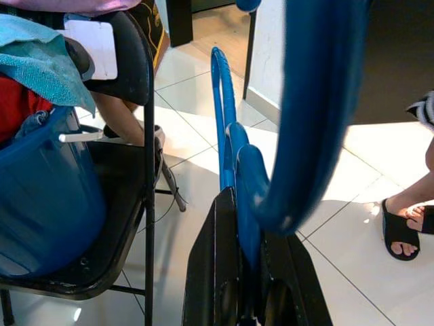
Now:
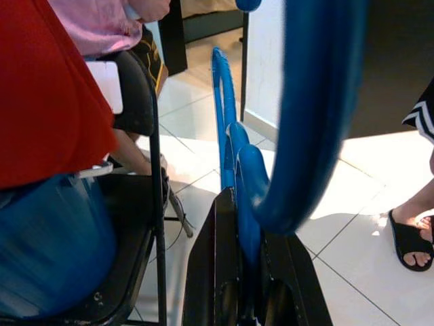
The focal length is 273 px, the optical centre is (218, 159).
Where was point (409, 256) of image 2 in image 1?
[397, 245]
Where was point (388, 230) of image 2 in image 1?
[379, 219]
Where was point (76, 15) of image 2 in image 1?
out of view
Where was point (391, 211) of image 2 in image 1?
[385, 200]
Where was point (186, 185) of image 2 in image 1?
[182, 160]
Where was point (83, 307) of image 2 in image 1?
[69, 271]
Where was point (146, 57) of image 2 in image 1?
[147, 22]
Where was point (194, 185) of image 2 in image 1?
[190, 160]
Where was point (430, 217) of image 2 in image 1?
[423, 207]
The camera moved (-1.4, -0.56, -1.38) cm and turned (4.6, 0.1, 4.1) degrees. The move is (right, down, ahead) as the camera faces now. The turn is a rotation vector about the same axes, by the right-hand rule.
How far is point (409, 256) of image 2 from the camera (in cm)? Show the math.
Same point in image 1: (397, 245)
Lens distortion: small
Without the rotation = (397, 245) rotated by (-4.6, -0.1, -4.1) degrees = (408, 256)
Disparity in x = 408 - 409 = -1 px, too small to triangulate
Estimated depth ≈ 84.2 cm
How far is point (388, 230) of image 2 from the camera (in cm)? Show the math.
Same point in image 1: (379, 219)
Lens distortion: small
Without the rotation = (379, 219) rotated by (-4.6, -0.1, -4.1) degrees = (386, 230)
Disparity in x = 386 - 388 = -2 px, too small to triangulate
Estimated depth ≈ 97.8 cm
